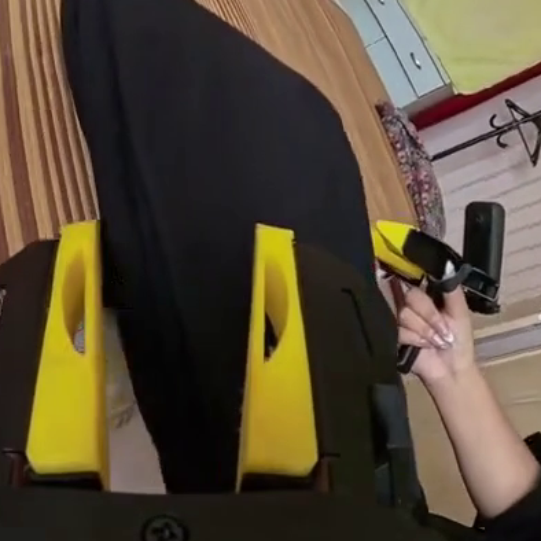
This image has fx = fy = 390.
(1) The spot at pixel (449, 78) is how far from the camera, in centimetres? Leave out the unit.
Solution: 203.2
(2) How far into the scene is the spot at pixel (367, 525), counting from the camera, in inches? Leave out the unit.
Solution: 2.1
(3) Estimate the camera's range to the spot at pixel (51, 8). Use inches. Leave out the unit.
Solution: 7.9
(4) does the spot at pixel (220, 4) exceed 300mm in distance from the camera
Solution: yes
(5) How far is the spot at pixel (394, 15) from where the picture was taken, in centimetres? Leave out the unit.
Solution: 204.1
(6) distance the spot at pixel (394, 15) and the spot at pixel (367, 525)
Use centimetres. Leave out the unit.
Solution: 265.9
